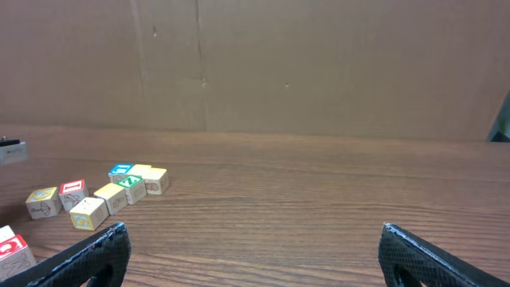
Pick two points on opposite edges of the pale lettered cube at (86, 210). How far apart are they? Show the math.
Actual size ≈ 3.9 cm
Edge pixels: (80, 202), (99, 225)
Size in pixels = √((99 - 80)² + (225 - 202)²) = 30 px
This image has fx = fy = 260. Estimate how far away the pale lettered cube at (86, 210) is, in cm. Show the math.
Distance from the camera = focal length × actual size / size in pixels = 260 × 3.9 / 30 = 33.8 cm
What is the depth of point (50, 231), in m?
0.339
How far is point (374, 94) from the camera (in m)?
0.568
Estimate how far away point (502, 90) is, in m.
0.537
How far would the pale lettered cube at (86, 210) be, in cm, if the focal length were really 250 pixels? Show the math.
Distance from the camera = focal length × actual size / size in pixels = 250 × 3.9 / 30 = 32.5 cm
